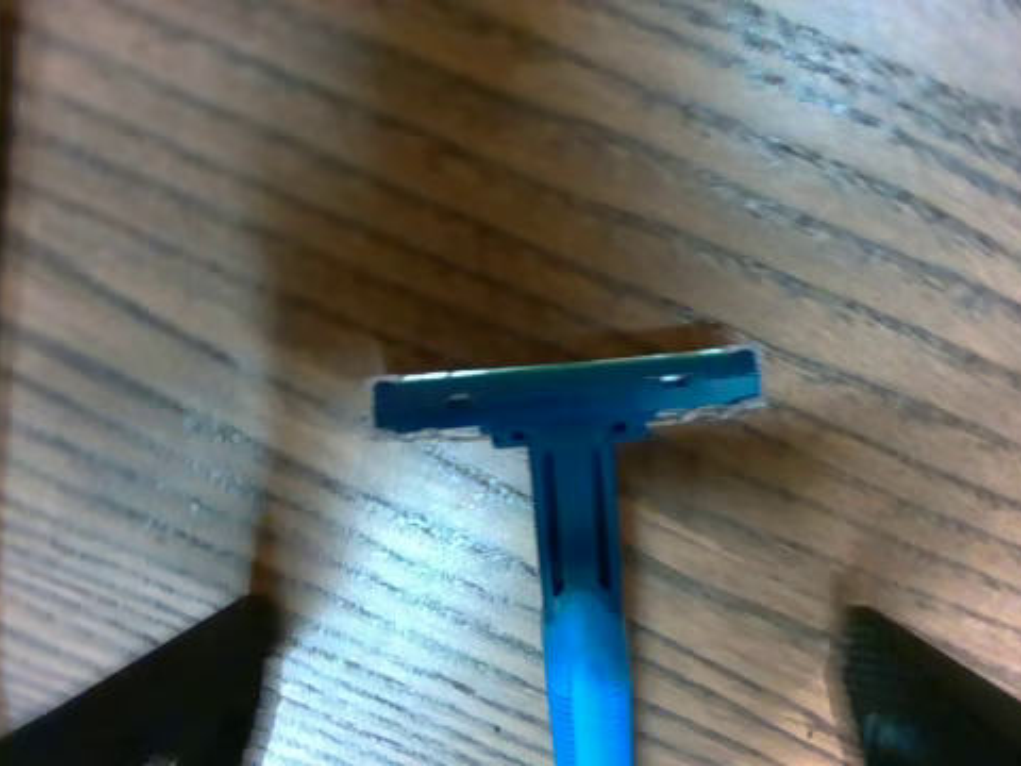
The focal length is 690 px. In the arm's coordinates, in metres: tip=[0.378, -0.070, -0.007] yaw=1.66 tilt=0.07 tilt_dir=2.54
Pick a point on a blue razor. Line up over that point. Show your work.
Blue razor: pixel (564, 411)
Going straight down, the gripper lands at: (552, 629)
Gap right in the picture ≈ 0.000 m
Gap up in the picture ≈ 0.037 m
Picture right, in the arm's axes = (cos(yaw), sin(yaw)) = (cos(1.66), sin(1.66)) = (-0.089, 0.996)
Picture up, in the arm's axes = (-sin(yaw), cos(yaw)) = (-0.996, -0.089)
Move = gap right × picture right + gap up × picture up = 0.000 × (-0.089, 0.996) + 0.037 × (-0.996, -0.089) = (-0.037, -0.003) m
New position = tip + move = (0.378, -0.070) + (-0.037, -0.003) = (0.341, -0.073) m
Distance to move = √((-0.037)² + (-0.003)²) = 0.037 m
Already lined up (within 0.02 m)? 0.037 ≥ 0.02, so no
